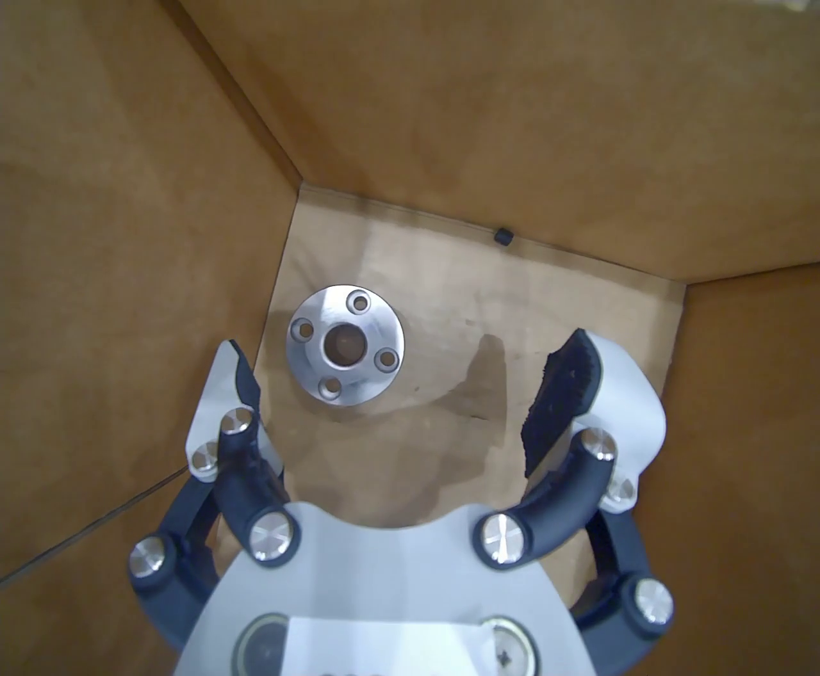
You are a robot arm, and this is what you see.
The metal flange at x=371, y=319 width, in metres?
Around 0.060 m across.

Along the viewing direction, how far away is the box at x=511, y=127, in metres?
I'd say 0.087 m.

how far is the box at x=511, y=127 from the metal flange at x=371, y=319 in real life
In metres, please.
Just about 0.100 m.

Report the depth value at the metal flange at x=371, y=319. In metres, please.
0.156 m from the camera.

